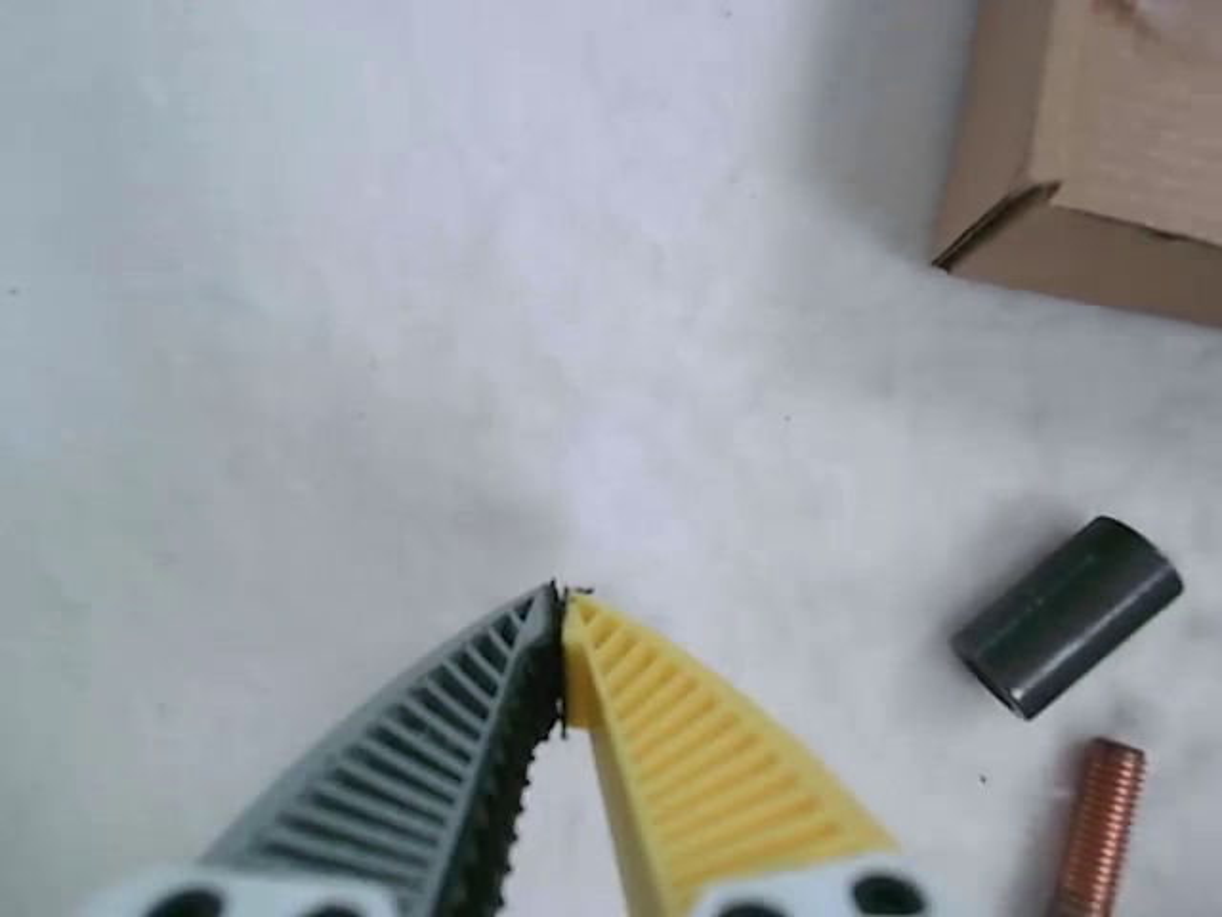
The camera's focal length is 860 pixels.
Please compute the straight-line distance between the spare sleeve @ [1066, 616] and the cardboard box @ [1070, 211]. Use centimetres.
Approximately 6.4 cm.
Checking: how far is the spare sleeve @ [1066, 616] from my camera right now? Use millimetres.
Approximately 140 mm.
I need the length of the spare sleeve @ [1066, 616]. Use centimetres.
Approximately 3.5 cm.
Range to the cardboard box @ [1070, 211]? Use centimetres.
Approximately 11.7 cm.
